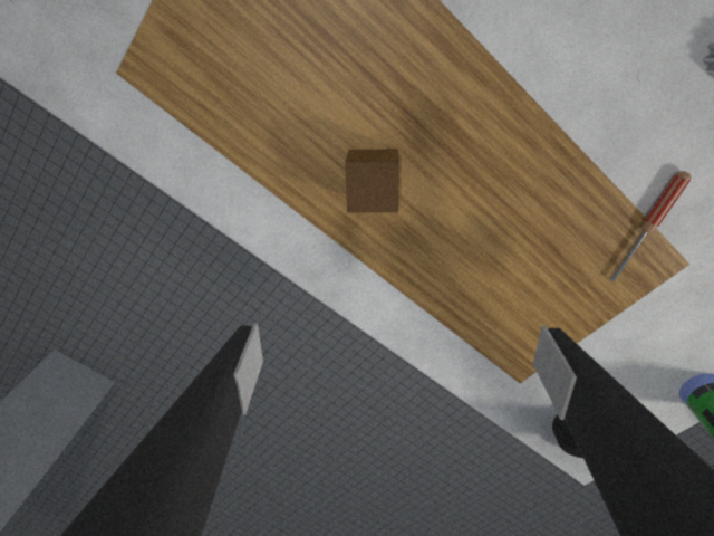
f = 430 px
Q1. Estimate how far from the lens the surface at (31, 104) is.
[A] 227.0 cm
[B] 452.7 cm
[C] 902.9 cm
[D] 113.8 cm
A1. [D]

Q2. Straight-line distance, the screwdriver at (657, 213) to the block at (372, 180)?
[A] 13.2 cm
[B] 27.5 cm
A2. [B]

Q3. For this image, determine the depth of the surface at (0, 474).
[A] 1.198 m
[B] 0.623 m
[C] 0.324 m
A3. [A]

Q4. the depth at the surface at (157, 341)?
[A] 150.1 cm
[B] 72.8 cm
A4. [A]

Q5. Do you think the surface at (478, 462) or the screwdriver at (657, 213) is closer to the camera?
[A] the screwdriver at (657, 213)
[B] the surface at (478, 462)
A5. [A]

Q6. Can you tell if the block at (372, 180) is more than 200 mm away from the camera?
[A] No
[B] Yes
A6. [B]

